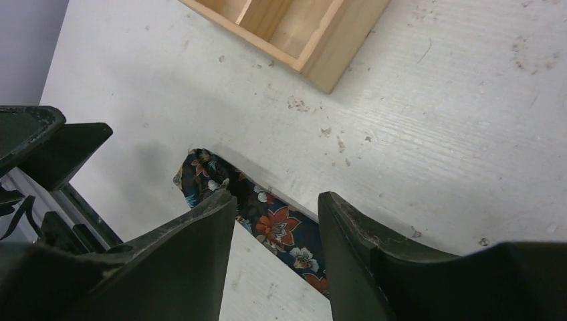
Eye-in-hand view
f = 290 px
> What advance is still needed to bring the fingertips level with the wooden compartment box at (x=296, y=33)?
15.7cm.
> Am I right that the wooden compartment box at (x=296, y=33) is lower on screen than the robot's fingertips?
No.
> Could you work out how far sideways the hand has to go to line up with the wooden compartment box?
1.6cm right.
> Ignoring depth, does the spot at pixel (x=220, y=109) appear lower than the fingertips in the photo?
No.
